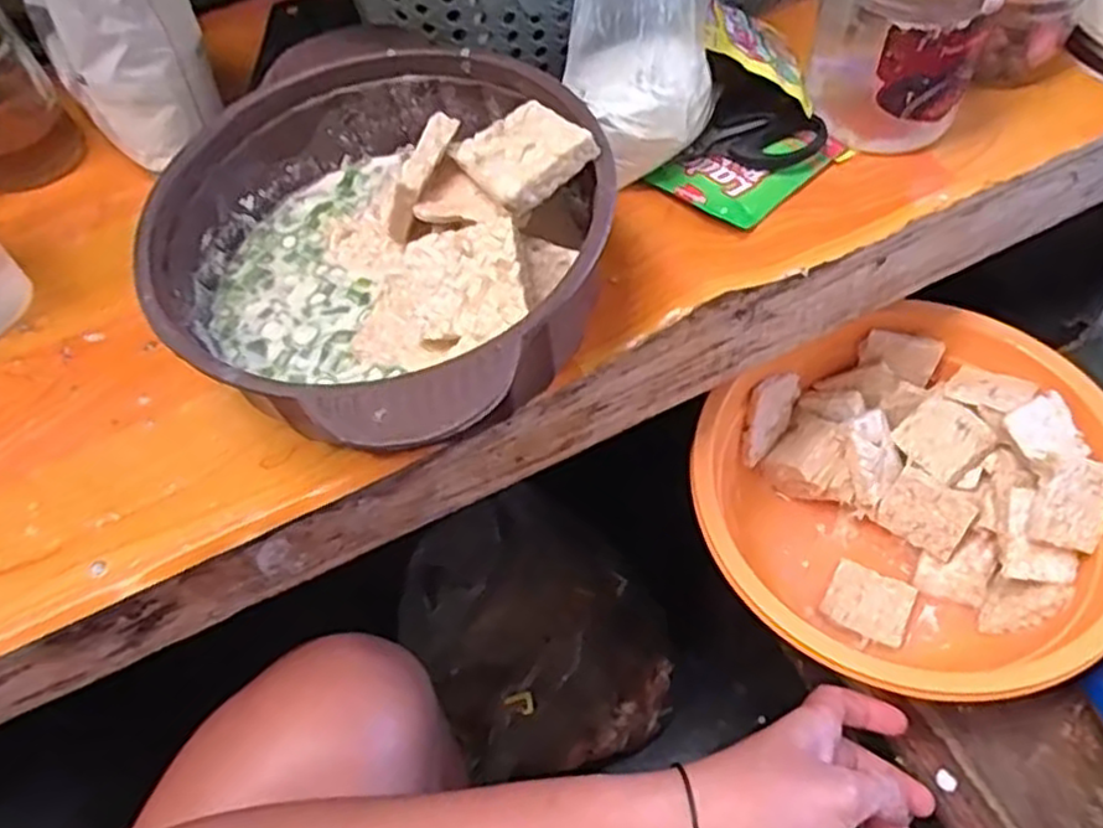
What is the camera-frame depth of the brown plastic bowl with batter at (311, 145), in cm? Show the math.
Edge pixels: (133, 241), (608, 241)
Real size across the line of sight ~ 22.4 cm
Apparent size = 608 - 133 = 475 px
Focal length ~ 810 px
Distance = focal length * real size / apparent size = 810 * 22.4 / 475 = 38.2 cm
